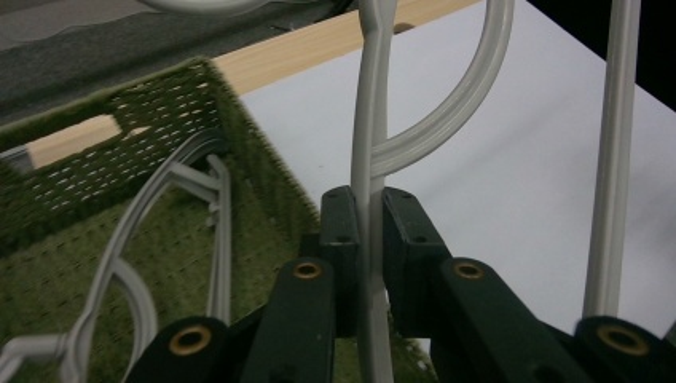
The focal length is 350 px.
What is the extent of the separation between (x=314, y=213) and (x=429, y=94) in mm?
321

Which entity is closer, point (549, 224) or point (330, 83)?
point (549, 224)

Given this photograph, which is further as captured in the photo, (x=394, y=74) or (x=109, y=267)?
(x=394, y=74)

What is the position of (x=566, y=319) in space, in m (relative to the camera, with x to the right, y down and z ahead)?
(0.241, 0.135, 0.361)

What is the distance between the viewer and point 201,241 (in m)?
0.34

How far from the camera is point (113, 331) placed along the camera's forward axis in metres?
0.29

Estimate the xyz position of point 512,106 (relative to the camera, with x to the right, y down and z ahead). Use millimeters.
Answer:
(255, -125, 502)

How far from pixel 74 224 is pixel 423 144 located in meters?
0.36

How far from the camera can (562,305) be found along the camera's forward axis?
36.8 cm

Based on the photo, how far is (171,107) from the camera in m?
0.32

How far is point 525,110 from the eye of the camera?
0.50 meters

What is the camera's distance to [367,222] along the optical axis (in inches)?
3.59

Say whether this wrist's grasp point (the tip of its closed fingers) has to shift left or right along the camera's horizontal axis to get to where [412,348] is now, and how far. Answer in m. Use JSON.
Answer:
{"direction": "right", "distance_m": 0.038}

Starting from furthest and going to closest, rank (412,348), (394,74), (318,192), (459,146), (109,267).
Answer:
1. (394,74)
2. (459,146)
3. (318,192)
4. (109,267)
5. (412,348)

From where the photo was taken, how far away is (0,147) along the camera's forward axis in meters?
0.25

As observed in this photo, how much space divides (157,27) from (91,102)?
1.37 meters

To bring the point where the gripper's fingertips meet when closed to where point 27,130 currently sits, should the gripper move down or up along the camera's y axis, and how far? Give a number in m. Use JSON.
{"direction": "up", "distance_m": 0.053}

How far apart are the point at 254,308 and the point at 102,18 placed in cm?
157.9

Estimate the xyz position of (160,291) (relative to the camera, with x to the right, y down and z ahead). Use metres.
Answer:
(-0.160, 0.090, 0.311)

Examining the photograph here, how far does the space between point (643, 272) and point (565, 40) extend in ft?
1.33

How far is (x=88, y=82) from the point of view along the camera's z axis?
3.988 feet

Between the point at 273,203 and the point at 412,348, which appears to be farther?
the point at 273,203

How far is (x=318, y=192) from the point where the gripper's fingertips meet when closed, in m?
0.28

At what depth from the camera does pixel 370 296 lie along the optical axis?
0.09 m

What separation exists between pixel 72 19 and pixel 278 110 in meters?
1.43

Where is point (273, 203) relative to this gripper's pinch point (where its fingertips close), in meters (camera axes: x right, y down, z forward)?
(-0.070, 0.003, 0.213)

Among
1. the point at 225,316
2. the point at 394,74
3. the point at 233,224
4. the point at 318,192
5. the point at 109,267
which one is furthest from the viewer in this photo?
the point at 394,74
